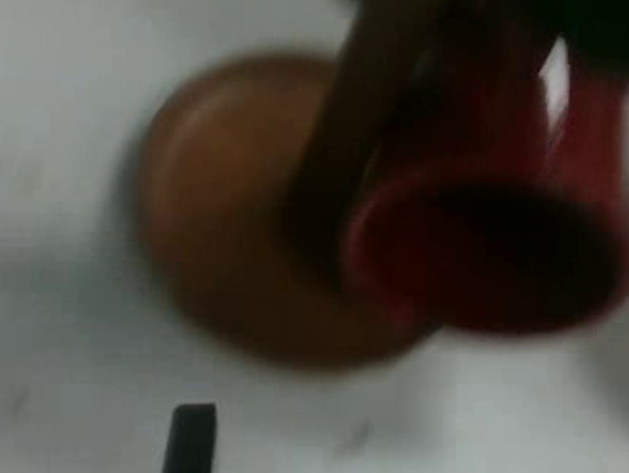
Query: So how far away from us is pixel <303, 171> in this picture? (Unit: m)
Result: I'd estimate 0.443 meters.
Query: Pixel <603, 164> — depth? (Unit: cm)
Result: The depth is 36.2 centimeters.
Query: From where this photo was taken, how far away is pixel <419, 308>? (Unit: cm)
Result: Roughly 41.9 centimeters from the viewpoint.
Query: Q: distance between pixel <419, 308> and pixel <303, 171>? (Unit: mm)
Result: Somewhere around 71 millimeters.
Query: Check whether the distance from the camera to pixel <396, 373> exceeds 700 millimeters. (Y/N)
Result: N
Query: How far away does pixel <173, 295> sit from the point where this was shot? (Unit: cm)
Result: 44.6 centimeters.
